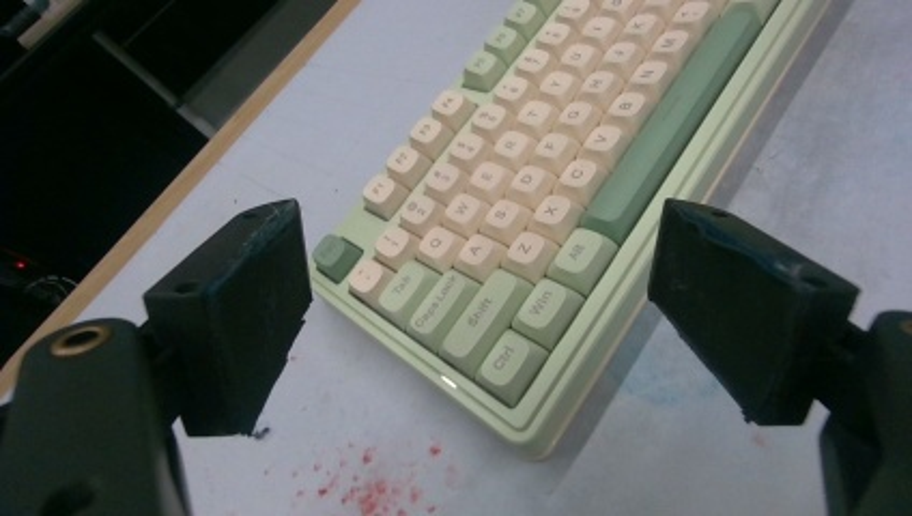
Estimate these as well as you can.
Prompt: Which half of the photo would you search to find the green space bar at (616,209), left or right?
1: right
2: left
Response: 1

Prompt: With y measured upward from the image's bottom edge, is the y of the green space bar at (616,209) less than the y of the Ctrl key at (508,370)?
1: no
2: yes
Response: 1

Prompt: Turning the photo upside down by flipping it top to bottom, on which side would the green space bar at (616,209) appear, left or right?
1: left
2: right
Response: 2

